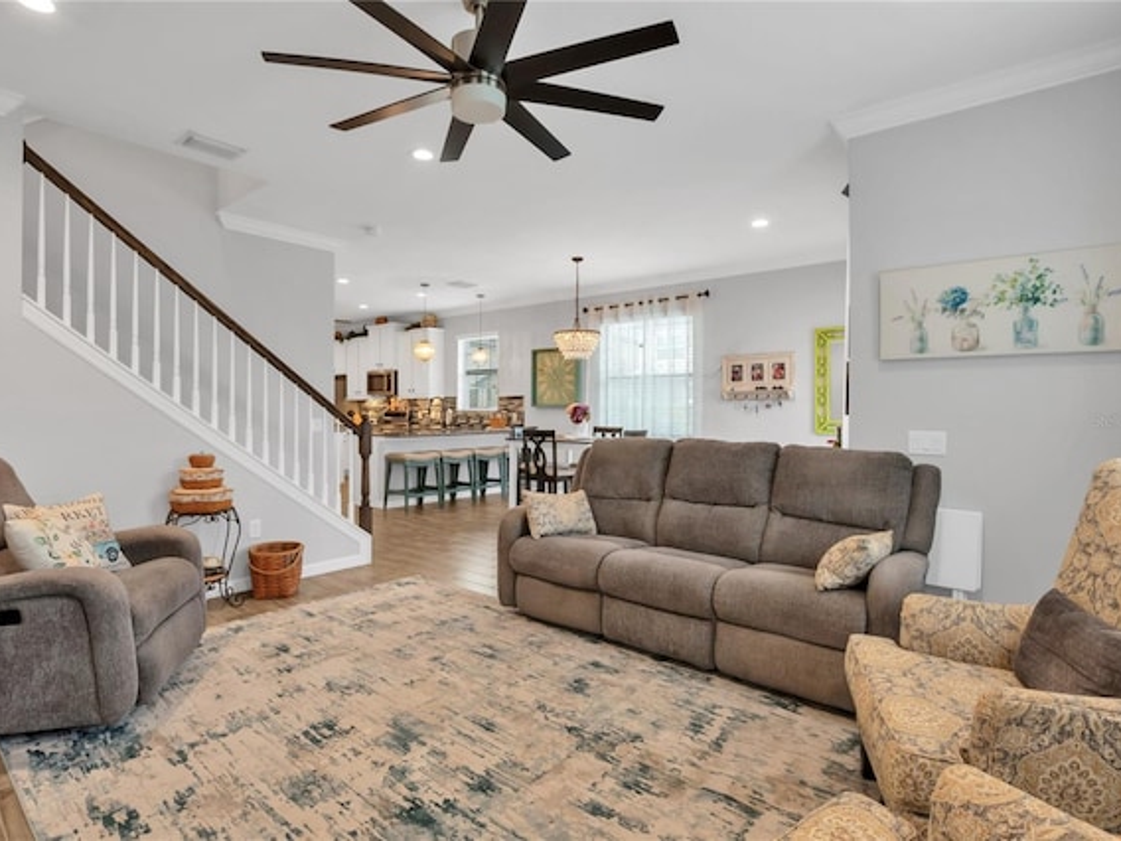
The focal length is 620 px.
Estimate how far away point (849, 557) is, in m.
2.586
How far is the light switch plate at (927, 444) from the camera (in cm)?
325.6
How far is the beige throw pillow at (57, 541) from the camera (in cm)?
254.3
